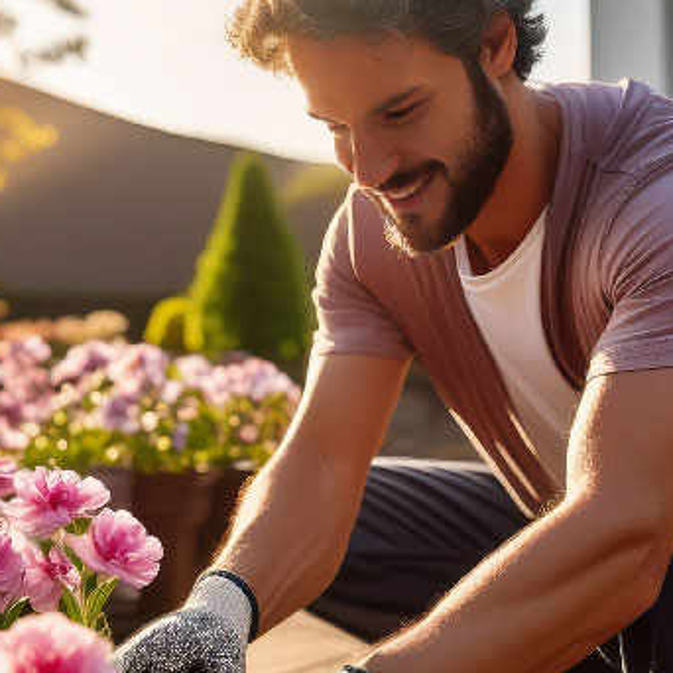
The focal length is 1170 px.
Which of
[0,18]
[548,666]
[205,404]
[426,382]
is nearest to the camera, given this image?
[548,666]

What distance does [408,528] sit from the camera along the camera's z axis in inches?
107

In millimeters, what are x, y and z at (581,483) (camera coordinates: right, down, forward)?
(343, 206, 1649)

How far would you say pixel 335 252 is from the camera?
2.56m

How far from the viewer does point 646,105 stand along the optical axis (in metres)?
2.19

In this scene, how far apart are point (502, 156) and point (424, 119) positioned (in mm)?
218

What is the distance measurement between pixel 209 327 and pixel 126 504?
5.32m

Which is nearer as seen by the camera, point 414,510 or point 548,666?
point 548,666

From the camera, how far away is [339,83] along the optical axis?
2.01m

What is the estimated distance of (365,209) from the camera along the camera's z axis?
2524mm

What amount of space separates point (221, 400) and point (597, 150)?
1.60 m

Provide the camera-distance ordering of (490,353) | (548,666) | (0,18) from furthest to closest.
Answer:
(0,18), (490,353), (548,666)

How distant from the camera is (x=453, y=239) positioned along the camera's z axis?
7.19ft

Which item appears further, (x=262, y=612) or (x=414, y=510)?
(x=414, y=510)

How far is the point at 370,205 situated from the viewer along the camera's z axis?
2516 mm

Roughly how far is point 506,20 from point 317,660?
5.48ft

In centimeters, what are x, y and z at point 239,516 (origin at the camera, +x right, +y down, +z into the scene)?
(-19, 34, 223)

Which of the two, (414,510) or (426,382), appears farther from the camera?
(426,382)

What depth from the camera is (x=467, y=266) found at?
2378 millimetres

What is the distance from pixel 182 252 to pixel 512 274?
69.6 ft

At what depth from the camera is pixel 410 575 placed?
270 centimetres

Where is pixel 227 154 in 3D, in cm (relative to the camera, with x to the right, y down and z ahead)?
(-229, -381, 2468)

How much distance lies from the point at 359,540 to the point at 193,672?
998 mm
